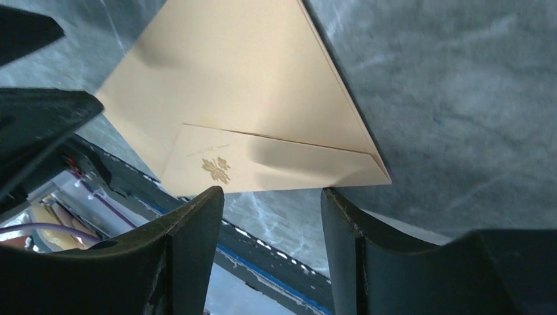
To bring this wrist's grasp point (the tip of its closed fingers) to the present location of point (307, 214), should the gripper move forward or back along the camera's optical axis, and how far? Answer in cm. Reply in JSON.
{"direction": "forward", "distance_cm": 2.7}

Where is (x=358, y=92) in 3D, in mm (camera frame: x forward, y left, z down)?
(105, -28, -24)

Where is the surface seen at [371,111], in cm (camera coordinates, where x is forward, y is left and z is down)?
(10.7, -3.3, -1.7)

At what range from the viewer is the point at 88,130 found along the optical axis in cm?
29.9

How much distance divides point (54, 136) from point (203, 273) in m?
0.10

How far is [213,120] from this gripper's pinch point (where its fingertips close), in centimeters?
5.3

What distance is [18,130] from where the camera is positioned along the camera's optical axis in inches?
4.97

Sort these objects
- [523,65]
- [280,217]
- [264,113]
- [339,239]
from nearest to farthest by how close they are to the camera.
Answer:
[523,65]
[339,239]
[264,113]
[280,217]

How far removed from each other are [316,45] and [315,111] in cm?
2.8

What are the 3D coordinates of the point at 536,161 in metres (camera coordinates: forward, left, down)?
(0.088, -0.079, 0.002)

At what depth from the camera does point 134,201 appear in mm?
356

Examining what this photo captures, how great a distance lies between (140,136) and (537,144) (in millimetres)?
242

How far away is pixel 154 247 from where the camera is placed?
2.83 inches

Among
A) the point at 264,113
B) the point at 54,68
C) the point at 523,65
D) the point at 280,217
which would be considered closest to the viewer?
the point at 523,65

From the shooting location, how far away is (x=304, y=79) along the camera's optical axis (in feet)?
0.37

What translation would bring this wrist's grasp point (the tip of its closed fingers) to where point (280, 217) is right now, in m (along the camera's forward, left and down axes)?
(0.047, -0.004, 0.023)

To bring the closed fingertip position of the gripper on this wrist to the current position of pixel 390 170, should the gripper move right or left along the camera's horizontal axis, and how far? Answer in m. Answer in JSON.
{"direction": "right", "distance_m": 0.051}

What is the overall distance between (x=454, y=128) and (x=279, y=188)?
4.05 inches

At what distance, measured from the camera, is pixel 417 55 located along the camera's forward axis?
0.09 metres

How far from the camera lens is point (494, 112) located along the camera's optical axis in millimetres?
85

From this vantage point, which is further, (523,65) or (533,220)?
(533,220)

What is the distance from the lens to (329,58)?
0.10 metres

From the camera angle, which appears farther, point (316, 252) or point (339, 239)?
point (316, 252)

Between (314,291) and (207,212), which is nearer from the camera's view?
(207,212)

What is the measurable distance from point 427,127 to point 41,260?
0.11 metres

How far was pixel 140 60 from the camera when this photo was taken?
0.535ft

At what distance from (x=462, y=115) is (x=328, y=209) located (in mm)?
60
